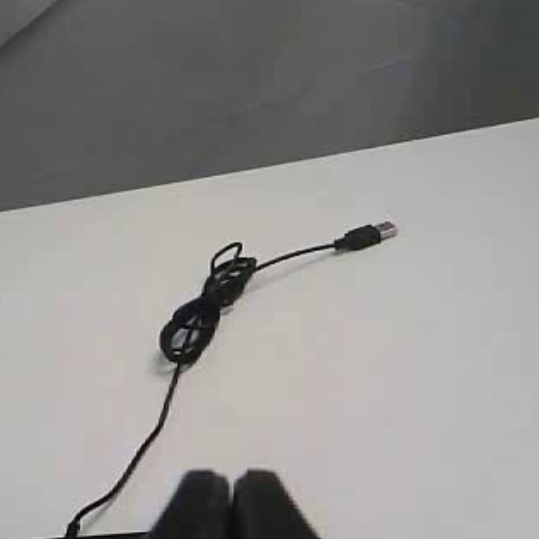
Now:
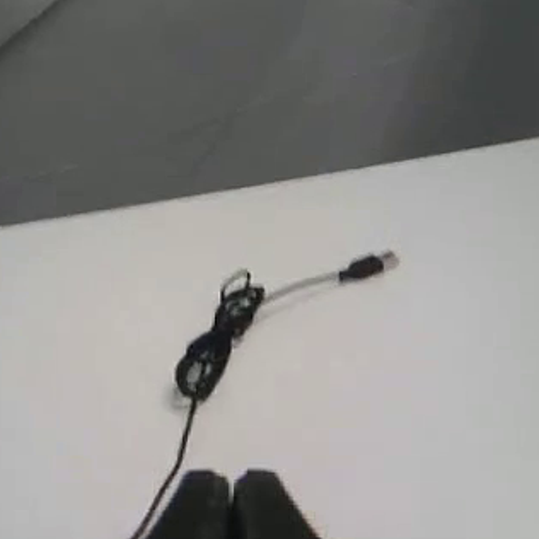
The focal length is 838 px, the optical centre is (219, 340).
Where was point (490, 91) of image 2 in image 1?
[494, 95]
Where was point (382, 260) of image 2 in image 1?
[380, 230]
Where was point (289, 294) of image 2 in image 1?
[281, 262]
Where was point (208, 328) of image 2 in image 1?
[197, 296]
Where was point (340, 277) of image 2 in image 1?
[336, 246]
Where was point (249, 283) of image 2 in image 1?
[240, 254]
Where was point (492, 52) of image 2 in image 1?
[495, 55]
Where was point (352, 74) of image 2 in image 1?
[354, 77]
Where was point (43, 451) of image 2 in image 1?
[19, 417]
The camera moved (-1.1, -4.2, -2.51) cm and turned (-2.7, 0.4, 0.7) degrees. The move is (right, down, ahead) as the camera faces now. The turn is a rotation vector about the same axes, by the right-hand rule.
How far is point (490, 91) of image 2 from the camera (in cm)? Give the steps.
Same point in image 1: (494, 95)
Lens distortion: small
Corrected for the turn = (494, 95) rotated by (2.7, -0.4, -0.7) degrees = (488, 49)
Disparity in y = 49 - 91 = -42 px
Pixels from centre = 49 - 340 = -291 px
Depth = (focal length · move down - pixels from centre · move ahead) / disparity = (838 · (-4.2) - (-291) · (-2.51)) / (-42) = (-3519.6 - 730.41) / (-42) = -4250.01 / (-42) = 101.2 cm
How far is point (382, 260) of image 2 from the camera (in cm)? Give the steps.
Same point in image 1: (380, 230)
Lens distortion: small
Corrected for the turn = (380, 230) rotated by (2.7, -0.4, -0.7) degrees = (374, 188)
Disparity in y = 188 - 260 = -72 px
Pixels from centre = 188 - 340 = -152 px
Depth = (focal length · move down - pixels from centre · move ahead) / disparity = (838 · (-4.2) - (-152) · (-2.51)) / (-72) = (-3519.6 - 381.52) / (-72) = -3901.12 / (-72) = 54.2 cm
